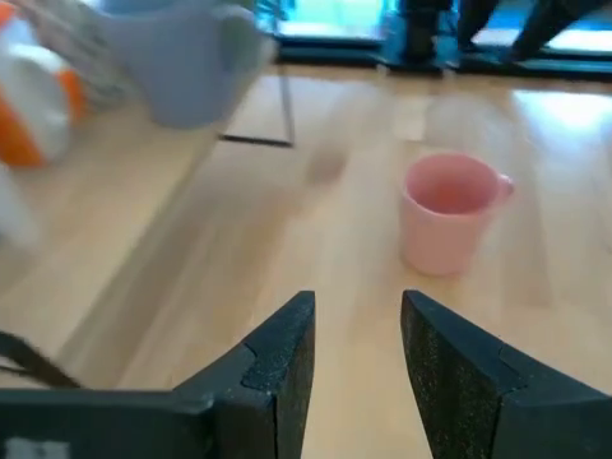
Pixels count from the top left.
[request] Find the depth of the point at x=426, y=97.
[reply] 64.0 centimetres.
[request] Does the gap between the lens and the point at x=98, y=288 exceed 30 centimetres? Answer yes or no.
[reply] No.
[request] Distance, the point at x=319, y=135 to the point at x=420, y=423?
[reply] 40.3 centimetres.
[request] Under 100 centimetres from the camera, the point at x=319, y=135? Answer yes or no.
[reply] Yes.
